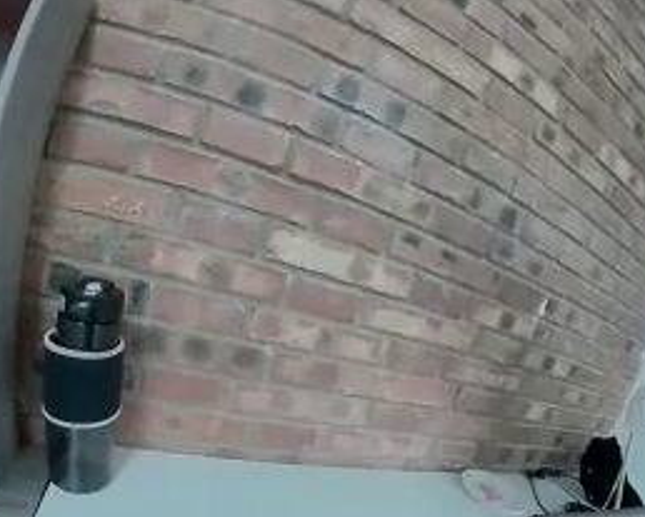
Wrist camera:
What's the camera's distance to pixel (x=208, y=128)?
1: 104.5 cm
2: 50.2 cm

2

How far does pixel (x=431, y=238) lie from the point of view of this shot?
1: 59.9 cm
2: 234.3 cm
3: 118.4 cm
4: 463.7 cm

1

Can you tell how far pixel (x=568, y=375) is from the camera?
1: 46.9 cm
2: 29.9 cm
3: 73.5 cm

3

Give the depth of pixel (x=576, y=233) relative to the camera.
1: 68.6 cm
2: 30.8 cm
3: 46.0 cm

1

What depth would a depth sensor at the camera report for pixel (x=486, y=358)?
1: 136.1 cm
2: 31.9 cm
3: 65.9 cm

3

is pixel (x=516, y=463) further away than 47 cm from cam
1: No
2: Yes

2

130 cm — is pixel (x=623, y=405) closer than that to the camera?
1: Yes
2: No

1

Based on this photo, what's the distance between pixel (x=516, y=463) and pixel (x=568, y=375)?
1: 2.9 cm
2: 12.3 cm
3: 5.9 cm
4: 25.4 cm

4

